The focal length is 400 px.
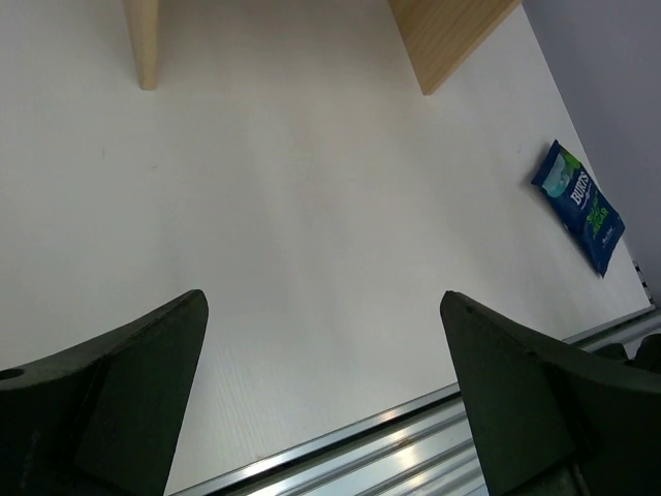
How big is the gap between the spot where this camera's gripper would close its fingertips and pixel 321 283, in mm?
291

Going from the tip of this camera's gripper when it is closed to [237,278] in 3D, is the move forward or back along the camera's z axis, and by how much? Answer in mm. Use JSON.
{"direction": "forward", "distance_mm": 255}

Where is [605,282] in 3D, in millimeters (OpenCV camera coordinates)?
(438, 49, 637)

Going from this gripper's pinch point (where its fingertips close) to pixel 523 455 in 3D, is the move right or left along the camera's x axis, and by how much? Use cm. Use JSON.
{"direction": "right", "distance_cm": 4.5}

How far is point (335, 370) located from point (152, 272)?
0.671 ft

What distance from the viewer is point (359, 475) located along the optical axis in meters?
0.396

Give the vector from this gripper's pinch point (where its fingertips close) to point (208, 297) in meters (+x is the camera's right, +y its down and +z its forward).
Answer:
(-0.118, 0.024, 0.239)

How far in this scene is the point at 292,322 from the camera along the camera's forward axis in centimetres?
41.4

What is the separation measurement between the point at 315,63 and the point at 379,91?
0.318 feet

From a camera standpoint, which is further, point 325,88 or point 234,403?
point 325,88

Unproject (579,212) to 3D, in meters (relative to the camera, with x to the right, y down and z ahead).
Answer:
(0.378, -0.060, 0.608)

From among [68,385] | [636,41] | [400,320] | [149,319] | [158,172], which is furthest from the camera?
[636,41]

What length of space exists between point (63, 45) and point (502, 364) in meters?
0.496

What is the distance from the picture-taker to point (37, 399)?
6.3 centimetres

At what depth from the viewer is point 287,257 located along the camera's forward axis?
17.04 inches

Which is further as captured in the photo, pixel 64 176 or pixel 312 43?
pixel 312 43

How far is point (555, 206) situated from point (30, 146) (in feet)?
2.179

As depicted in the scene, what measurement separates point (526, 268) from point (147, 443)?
1.883 ft

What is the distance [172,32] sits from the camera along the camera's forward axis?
0.457 meters

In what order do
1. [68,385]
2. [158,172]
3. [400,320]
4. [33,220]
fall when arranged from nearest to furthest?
[68,385], [33,220], [158,172], [400,320]

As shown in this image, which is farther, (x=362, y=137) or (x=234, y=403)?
(x=362, y=137)

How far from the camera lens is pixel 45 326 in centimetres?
32.9

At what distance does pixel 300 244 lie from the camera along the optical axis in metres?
0.443

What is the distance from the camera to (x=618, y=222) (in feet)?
2.190

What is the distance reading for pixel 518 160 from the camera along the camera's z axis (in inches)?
25.13

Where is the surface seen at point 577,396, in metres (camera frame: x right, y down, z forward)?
(0.043, 0.026, 0.070)

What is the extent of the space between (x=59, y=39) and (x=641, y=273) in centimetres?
95.6
